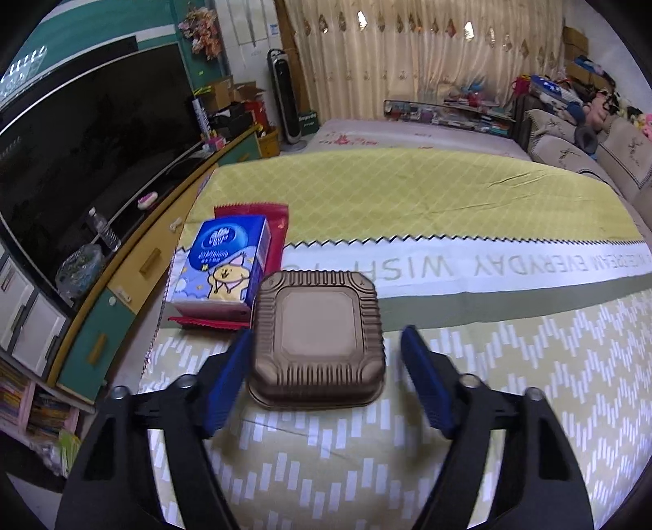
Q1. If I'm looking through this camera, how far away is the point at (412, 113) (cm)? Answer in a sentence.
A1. It's roughly 185.6 cm from the lens.

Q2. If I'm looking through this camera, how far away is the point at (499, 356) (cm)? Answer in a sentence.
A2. It's roughly 10.3 cm from the lens.

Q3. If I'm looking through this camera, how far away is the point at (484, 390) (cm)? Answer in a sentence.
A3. It's roughly 6.3 cm from the lens.

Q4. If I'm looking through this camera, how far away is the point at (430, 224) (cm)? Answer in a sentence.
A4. It's roughly 16.5 cm from the lens.

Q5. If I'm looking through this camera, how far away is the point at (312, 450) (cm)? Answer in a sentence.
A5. It's roughly 8.9 cm from the lens.

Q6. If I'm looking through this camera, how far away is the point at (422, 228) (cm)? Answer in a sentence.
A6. It's roughly 16.4 cm from the lens.

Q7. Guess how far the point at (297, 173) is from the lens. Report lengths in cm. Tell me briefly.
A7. 20.5 cm.

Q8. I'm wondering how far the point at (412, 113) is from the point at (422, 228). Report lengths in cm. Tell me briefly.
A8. Around 229.9 cm, point to point.

